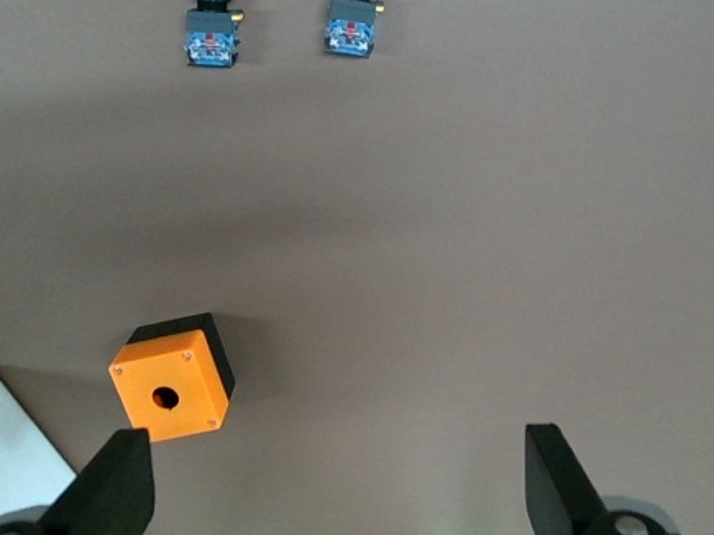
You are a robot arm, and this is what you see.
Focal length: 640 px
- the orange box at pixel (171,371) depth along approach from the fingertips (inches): 13.2
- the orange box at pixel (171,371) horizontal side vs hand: left
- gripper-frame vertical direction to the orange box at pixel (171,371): down
